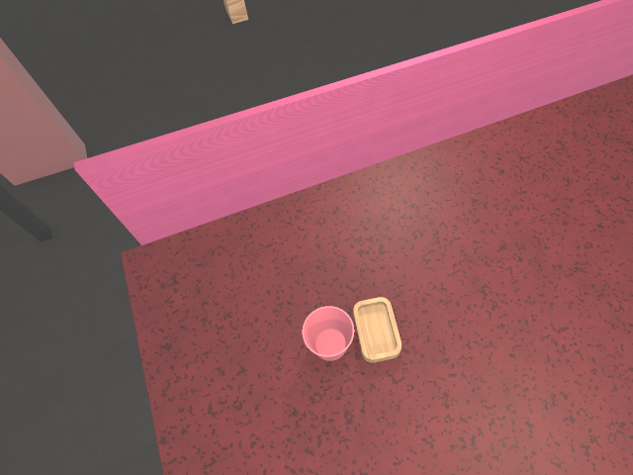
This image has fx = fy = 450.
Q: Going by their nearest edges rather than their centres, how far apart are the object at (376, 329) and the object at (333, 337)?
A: 1.8 centimetres.
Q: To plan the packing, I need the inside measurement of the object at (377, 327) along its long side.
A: 9.9 centimetres.
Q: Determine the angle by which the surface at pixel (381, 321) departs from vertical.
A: 90 deg.
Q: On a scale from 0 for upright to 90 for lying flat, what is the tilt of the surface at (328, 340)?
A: 90 deg.
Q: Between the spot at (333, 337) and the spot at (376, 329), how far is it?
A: 8.4 centimetres.
